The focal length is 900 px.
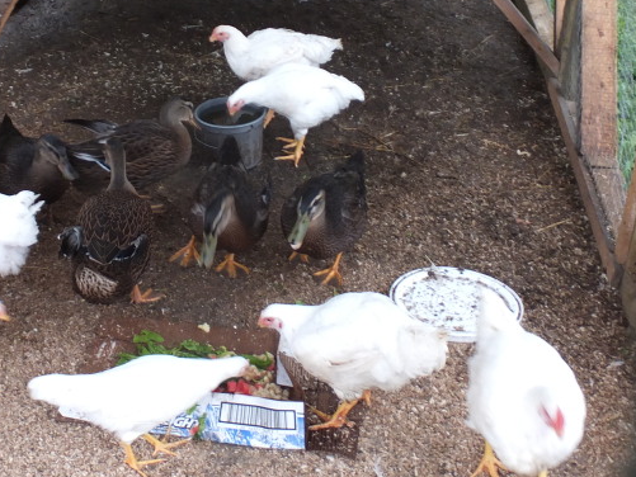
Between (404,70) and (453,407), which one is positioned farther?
(404,70)

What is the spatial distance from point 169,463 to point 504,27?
302 centimetres

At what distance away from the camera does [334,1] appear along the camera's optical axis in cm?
464

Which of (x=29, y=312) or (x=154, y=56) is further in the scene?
(x=154, y=56)

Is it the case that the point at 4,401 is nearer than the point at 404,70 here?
Yes

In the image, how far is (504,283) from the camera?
283 cm

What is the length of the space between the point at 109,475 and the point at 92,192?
3.94 ft

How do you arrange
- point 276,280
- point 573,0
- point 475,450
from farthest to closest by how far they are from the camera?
point 573,0 > point 276,280 > point 475,450

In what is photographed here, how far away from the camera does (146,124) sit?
120 inches

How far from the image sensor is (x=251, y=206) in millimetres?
2705

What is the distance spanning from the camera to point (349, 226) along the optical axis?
2733 millimetres

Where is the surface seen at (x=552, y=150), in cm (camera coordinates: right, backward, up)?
(87, -349, 34)

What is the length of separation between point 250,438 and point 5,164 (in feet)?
4.23

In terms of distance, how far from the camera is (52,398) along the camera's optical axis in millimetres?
1968

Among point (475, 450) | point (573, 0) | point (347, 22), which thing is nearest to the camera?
point (475, 450)

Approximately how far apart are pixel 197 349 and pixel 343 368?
1.63 feet

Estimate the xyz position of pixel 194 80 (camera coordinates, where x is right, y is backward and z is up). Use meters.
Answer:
(-0.54, -3.87, 0.69)

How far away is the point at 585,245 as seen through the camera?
2.99 meters

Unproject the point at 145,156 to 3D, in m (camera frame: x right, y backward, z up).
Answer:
(-0.58, -3.00, 0.28)

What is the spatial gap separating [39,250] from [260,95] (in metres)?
0.94

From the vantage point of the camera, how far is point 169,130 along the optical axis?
3072 millimetres

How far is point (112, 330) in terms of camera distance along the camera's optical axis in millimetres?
2544

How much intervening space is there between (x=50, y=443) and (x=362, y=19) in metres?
2.90
